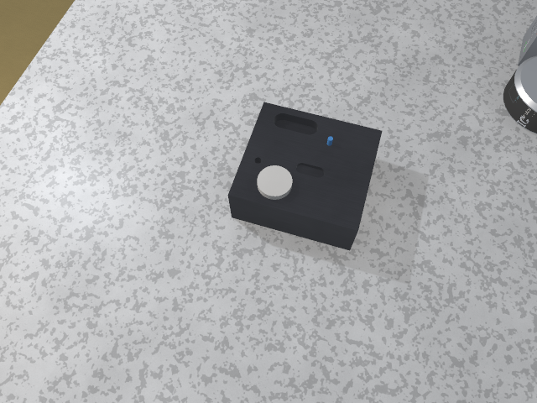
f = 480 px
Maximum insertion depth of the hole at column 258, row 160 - 8 mm
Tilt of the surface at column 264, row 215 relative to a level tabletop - 90 deg
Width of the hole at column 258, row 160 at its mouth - 6 mm
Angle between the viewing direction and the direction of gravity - 27 deg
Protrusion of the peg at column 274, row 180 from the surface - 6 mm
